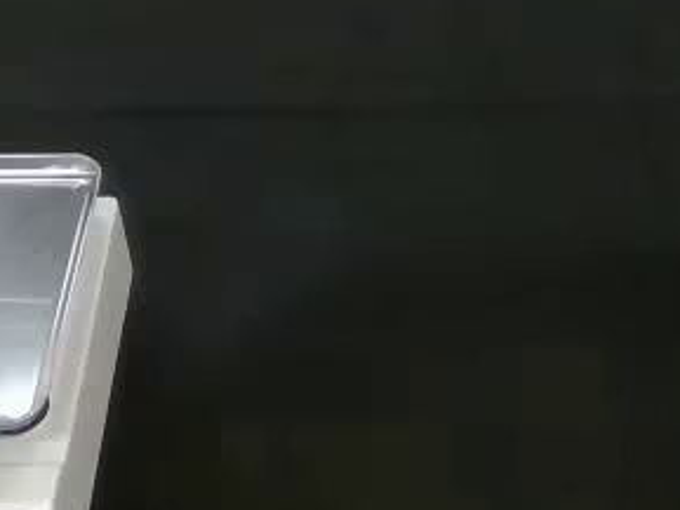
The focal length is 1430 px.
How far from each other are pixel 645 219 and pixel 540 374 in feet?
0.394

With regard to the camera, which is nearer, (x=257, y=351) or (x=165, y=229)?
(x=257, y=351)

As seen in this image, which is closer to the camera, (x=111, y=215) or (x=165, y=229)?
(x=111, y=215)

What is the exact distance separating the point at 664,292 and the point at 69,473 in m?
0.292

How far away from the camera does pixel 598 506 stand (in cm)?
60.0

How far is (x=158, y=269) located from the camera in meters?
0.708

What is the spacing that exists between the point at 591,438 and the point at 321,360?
127 millimetres

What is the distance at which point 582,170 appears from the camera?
75.1 cm

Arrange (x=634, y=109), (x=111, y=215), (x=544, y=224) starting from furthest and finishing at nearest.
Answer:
(x=634, y=109)
(x=544, y=224)
(x=111, y=215)

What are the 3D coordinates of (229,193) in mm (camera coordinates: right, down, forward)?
(-57, -32, 747)

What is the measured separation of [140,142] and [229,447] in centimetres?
21.7

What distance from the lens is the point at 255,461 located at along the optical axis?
2.042 ft

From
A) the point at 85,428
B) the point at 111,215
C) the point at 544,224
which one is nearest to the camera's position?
the point at 85,428

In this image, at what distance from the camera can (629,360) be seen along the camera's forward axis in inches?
25.81

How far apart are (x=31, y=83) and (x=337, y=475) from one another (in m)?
0.329

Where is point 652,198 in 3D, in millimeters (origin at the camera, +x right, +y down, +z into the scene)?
(161, -29, 734)

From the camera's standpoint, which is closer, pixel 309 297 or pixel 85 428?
pixel 85 428

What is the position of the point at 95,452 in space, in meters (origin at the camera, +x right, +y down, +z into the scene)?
(-0.100, 0.081, 0.605)

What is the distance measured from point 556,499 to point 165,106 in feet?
1.079

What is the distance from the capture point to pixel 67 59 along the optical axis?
83.6cm

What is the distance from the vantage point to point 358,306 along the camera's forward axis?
68.5 cm

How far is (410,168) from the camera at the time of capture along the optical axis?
2.482 feet

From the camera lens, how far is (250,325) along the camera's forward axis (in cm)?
67.9
